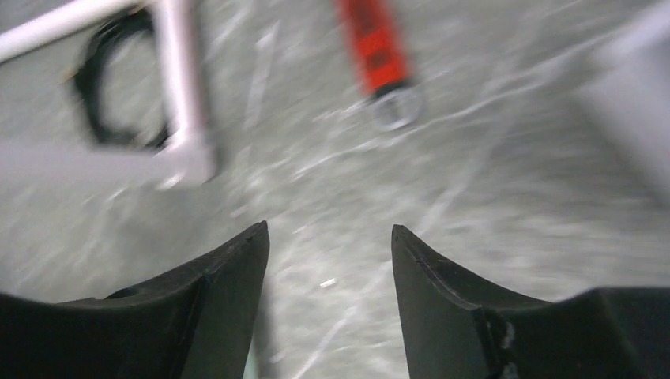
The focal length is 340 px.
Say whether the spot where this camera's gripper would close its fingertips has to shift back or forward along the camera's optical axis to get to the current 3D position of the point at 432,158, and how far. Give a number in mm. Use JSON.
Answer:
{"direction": "forward", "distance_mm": 122}

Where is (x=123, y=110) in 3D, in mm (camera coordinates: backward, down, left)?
(-364, -82, 233)

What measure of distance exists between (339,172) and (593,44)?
0.21 meters

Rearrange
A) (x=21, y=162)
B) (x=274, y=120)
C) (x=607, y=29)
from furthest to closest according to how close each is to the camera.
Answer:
(x=274, y=120) → (x=607, y=29) → (x=21, y=162)

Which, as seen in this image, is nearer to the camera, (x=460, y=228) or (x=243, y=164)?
(x=460, y=228)

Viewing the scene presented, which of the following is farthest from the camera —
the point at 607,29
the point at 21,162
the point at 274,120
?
the point at 274,120

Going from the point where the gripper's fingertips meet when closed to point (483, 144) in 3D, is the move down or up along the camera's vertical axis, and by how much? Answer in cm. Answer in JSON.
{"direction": "up", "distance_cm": 5.1}

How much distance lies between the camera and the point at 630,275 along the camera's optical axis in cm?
23.5

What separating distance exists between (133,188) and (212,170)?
10.3 centimetres

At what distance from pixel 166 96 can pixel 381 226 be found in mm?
253

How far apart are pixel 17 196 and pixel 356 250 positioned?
432 millimetres

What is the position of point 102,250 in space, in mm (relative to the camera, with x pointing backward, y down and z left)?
(-379, 70, 267)

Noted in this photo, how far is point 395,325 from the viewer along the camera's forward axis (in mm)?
284

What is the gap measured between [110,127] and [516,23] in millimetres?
403

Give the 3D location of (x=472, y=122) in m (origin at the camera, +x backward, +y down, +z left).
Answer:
(-0.262, -0.050, -0.101)

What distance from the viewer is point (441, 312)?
0.07 meters

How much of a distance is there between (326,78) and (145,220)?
0.24 meters

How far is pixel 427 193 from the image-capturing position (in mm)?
274

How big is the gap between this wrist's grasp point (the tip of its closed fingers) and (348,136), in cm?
15.6

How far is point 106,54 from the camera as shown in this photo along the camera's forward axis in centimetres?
36.9

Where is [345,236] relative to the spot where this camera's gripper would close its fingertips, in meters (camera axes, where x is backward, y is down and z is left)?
(-0.146, 0.023, -0.010)

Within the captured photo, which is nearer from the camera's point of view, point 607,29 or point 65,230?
point 607,29

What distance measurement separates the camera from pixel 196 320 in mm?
76

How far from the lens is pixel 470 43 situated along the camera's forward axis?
0.26 metres

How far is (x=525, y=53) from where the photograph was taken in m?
0.25

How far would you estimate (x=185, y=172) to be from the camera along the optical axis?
316mm

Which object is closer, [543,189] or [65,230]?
[543,189]
